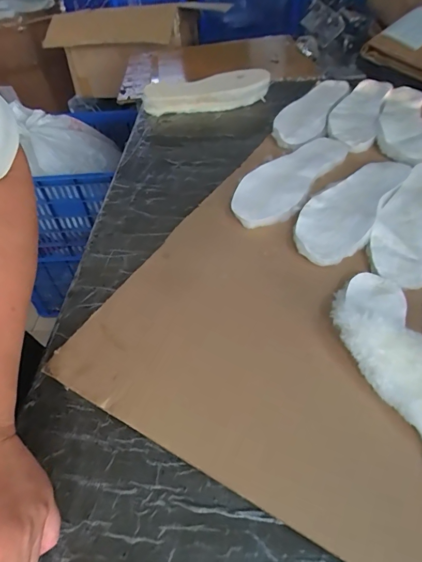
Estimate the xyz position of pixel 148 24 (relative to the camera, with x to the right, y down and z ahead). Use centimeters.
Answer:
(-19.4, -79.4, 113.2)

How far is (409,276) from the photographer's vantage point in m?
0.412

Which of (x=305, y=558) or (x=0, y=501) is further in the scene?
(x=305, y=558)

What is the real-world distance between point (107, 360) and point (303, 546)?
0.227 metres

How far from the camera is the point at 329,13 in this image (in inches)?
33.58

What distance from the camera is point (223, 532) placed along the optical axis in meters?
0.275

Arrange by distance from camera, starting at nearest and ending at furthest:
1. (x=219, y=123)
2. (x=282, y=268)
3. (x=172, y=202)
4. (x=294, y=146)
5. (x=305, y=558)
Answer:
(x=305, y=558) → (x=282, y=268) → (x=172, y=202) → (x=294, y=146) → (x=219, y=123)

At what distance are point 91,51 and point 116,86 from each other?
128mm

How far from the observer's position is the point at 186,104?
72.9 cm

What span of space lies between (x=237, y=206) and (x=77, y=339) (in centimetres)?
26.4

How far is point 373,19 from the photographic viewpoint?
846 mm

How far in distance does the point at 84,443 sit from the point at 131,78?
0.946 metres

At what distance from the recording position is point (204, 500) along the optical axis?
29.0cm

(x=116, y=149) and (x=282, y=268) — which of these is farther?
(x=116, y=149)

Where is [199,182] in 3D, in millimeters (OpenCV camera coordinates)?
(-18, -155, 577)

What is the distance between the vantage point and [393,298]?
38.6 centimetres

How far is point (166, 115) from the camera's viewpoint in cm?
73.9

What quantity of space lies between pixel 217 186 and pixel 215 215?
6.6 cm

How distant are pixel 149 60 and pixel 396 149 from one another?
0.783 metres

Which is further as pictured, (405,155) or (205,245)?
(405,155)

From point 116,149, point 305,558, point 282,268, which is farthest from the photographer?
point 116,149

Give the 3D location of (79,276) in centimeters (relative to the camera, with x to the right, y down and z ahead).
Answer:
(-16.1, -0.6, 44.9)

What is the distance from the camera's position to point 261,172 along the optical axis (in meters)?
0.552
